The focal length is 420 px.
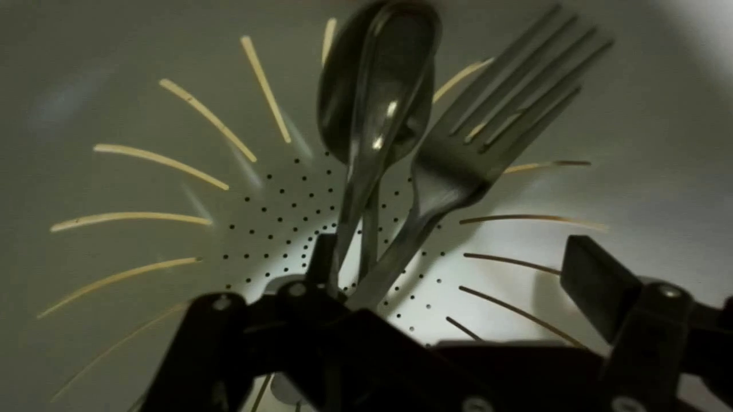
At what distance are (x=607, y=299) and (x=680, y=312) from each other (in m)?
0.025

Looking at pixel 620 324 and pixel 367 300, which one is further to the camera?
pixel 367 300

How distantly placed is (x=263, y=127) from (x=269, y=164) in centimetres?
2.0

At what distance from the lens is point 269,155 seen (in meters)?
0.226

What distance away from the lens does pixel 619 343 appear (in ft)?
0.290

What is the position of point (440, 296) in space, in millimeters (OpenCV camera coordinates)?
(42, 52, 246)

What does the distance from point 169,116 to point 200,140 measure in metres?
0.018

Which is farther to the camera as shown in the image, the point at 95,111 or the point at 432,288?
the point at 432,288

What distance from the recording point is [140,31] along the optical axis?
203 millimetres

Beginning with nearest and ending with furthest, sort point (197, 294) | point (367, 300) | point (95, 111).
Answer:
point (367, 300), point (95, 111), point (197, 294)

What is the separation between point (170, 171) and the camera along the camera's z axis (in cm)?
21.8

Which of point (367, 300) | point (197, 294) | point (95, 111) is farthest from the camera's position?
point (197, 294)

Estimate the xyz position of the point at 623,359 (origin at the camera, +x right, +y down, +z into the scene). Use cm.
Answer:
(5.0, 3.0, 8.2)

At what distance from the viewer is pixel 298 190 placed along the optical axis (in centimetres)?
23.2

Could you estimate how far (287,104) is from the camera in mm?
224

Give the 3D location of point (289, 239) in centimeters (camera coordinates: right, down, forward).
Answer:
(-4.5, 1.8, 23.5)

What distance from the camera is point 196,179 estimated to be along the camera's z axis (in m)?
0.221

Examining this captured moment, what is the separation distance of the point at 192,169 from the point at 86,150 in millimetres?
50

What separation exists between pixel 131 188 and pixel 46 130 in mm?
45

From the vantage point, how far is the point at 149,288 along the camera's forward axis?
0.736ft

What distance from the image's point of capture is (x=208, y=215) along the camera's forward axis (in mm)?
225

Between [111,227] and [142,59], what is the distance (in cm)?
8.6

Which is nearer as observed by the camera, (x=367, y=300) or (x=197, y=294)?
(x=367, y=300)
